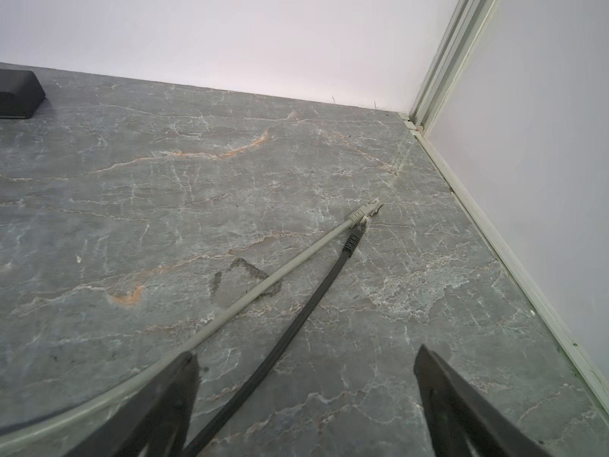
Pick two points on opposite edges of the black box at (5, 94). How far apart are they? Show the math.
Real size: about 5.0 cm
Edges: (5, 118), (6, 69)
Apparent size = sqrt((6 - 5)^2 + (118 - 69)^2) = 49 px
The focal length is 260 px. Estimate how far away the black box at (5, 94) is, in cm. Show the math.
Depth = focal length * real size / apparent size = 260 * 5.0 / 49 = 26.5 cm
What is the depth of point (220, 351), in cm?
15.5
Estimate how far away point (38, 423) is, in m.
0.12
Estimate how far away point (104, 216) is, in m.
0.20
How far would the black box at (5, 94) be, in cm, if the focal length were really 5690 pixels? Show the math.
Depth = focal length * real size / apparent size = 5690 * 5.0 / 49 = 580.6 cm
